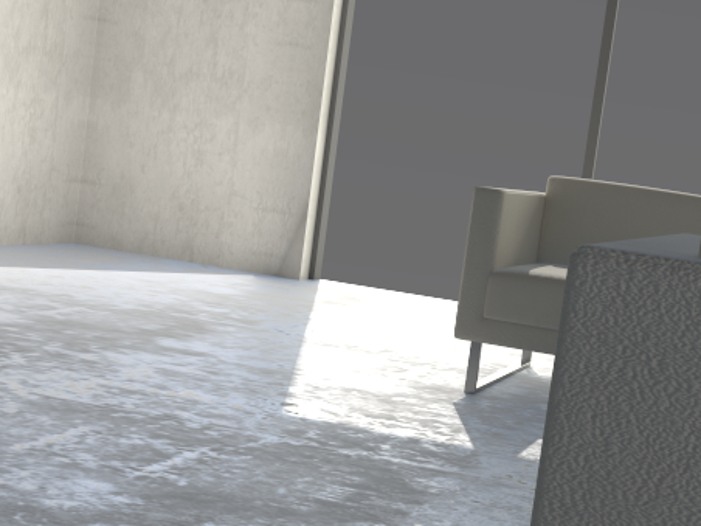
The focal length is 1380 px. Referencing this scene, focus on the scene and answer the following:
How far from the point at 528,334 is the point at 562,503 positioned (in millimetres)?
2878

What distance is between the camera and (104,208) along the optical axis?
697 centimetres

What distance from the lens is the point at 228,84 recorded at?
6728mm

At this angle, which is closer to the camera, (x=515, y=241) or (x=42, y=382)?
(x=42, y=382)

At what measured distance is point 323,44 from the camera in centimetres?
656

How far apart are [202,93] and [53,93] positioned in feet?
2.23

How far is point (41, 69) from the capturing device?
655 centimetres

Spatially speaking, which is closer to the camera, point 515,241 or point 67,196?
point 515,241

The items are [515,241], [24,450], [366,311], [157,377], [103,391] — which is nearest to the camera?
[24,450]

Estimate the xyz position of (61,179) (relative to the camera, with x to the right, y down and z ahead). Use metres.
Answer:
(-1.37, -0.40, 6.84)

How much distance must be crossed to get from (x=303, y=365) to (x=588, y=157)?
2.68m

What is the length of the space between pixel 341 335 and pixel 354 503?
7.56 feet

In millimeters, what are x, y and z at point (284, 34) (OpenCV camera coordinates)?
(-302, -1072, 6622)

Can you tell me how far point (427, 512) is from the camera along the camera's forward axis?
253 cm

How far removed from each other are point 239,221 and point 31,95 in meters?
1.09

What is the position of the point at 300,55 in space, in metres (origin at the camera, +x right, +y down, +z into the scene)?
(-0.23, -0.98, 6.60)

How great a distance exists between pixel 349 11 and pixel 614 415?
19.1ft

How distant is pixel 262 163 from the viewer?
21.9ft

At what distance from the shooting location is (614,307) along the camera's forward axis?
0.98 meters

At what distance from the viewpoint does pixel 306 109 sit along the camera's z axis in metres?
6.60

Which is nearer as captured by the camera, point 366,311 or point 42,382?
point 42,382

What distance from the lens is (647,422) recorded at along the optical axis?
3.21ft

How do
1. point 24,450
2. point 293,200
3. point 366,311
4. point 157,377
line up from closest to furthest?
point 24,450 < point 157,377 < point 366,311 < point 293,200
